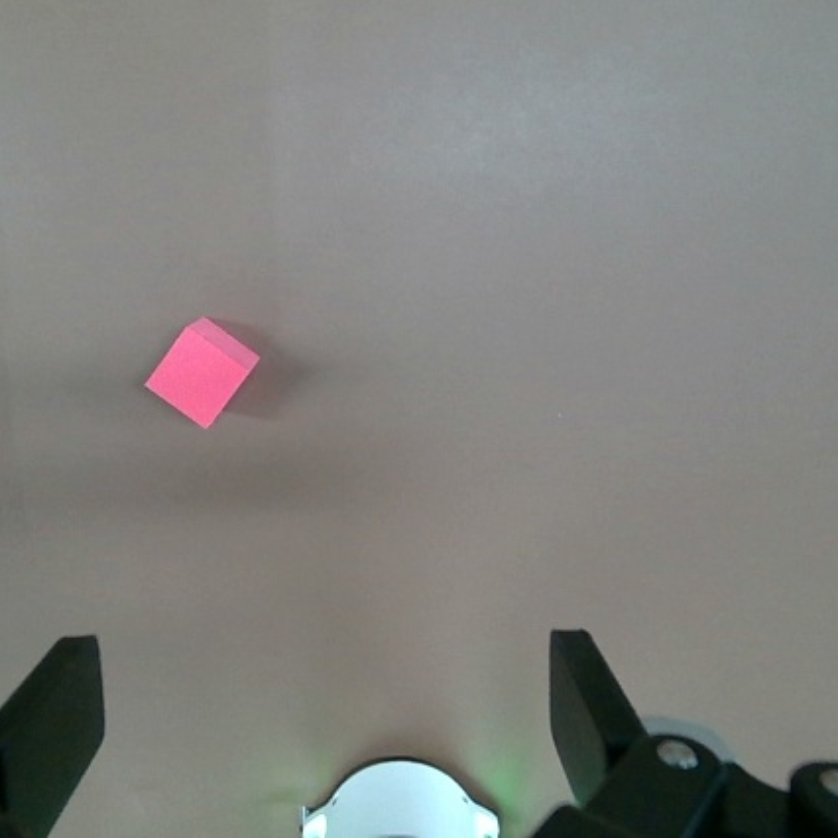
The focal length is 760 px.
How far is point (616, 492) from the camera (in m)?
0.674
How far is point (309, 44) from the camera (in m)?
0.608
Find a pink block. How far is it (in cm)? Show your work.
Pixel: (207, 364)
Endpoints: (175, 408), (228, 335)
Apparent size = √((228 - 175)² + (408 - 335)²) = 90 px
Real size ≈ 7.3 cm
Distance = focal length × real size / apparent size = 760 × 7.3 / 90 = 61.6 cm
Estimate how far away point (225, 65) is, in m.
0.611
